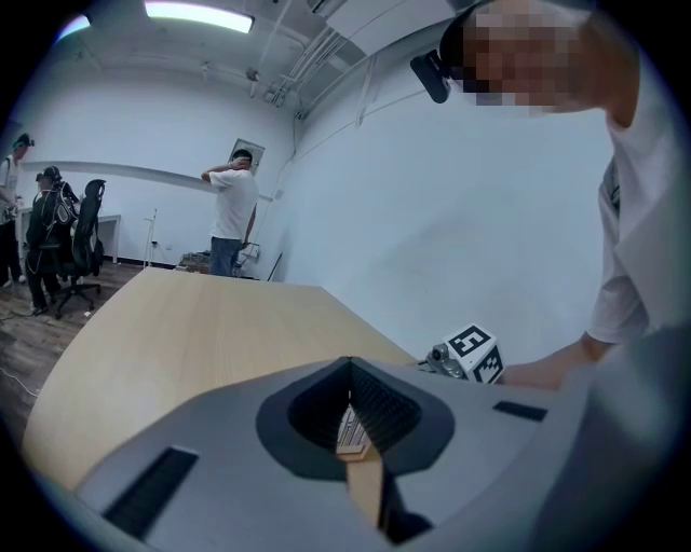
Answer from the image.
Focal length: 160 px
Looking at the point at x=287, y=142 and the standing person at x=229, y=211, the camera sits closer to the standing person at x=229, y=211.
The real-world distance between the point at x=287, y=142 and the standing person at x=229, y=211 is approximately 189 centimeters.
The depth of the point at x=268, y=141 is 196 centimeters.
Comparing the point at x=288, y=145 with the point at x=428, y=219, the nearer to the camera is the point at x=428, y=219.
